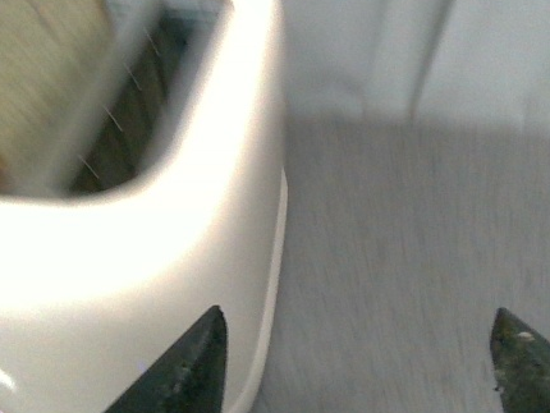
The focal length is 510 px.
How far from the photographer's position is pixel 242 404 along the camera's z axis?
0.905 ft

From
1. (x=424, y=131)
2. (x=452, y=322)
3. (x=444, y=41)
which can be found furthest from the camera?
(x=424, y=131)

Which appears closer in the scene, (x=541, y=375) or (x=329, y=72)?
(x=541, y=375)

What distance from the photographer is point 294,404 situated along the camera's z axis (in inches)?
12.01

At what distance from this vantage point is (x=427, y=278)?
0.388 meters

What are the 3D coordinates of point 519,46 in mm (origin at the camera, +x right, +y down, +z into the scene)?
(187, -122, 384)

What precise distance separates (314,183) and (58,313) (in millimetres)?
324

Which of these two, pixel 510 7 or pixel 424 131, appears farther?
pixel 424 131

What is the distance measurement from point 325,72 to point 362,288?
184 millimetres

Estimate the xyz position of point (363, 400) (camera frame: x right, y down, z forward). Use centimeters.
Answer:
(5.5, 12.1, 30.9)

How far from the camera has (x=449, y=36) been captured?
1.286 feet

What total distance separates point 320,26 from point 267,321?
0.232 metres

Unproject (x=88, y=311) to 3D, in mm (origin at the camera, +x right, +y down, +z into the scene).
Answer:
(-54, 30, 149)

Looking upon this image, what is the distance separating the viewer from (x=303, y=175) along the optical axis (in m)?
0.461

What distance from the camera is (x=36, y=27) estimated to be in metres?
0.166

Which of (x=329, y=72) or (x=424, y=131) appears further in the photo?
(x=424, y=131)

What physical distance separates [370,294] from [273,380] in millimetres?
101

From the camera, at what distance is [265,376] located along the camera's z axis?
1.043 feet

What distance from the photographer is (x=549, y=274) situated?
1.305 feet

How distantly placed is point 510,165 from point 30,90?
43.1 cm

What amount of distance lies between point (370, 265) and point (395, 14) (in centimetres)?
19.1

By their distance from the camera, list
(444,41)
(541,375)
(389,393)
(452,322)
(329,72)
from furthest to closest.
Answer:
(329,72), (444,41), (452,322), (389,393), (541,375)

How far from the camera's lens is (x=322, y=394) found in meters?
0.311
